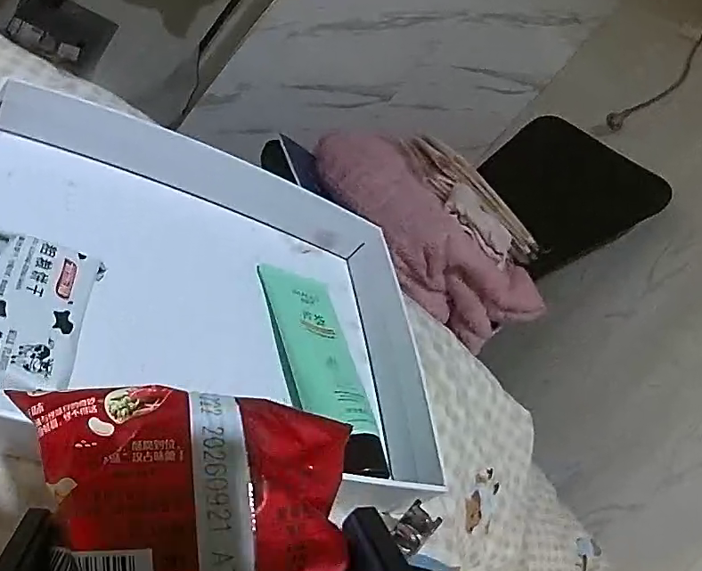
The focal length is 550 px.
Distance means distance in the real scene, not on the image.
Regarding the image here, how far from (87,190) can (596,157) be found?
1.074 metres

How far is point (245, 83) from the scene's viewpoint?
124.8cm

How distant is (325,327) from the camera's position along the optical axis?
0.319m

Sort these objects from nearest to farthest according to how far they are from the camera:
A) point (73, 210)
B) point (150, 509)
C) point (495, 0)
point (150, 509) < point (73, 210) < point (495, 0)

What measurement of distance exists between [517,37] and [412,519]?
54.52 inches

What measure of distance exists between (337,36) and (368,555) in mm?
1313

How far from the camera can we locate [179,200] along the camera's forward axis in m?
0.320

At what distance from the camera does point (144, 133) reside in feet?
0.951

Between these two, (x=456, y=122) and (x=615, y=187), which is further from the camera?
(x=456, y=122)

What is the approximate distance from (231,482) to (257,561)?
0.61 inches

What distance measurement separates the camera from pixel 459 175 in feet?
2.839

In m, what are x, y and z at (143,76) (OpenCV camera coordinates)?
(-0.626, -0.709, 1.612)

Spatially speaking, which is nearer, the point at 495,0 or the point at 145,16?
the point at 495,0

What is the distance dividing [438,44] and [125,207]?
1.211 metres

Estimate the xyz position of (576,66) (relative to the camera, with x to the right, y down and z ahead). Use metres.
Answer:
(0.644, -0.601, 1.323)

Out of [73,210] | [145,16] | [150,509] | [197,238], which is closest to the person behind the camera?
[150,509]

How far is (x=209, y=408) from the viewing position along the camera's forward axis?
10.3 centimetres

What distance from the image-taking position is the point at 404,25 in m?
1.248

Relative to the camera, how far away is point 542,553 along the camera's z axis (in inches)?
20.15

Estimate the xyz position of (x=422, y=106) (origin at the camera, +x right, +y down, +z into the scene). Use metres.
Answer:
(0.205, -0.464, 1.372)

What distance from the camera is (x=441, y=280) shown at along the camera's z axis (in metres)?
0.779

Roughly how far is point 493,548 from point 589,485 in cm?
44.0

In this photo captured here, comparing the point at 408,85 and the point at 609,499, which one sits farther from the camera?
the point at 408,85
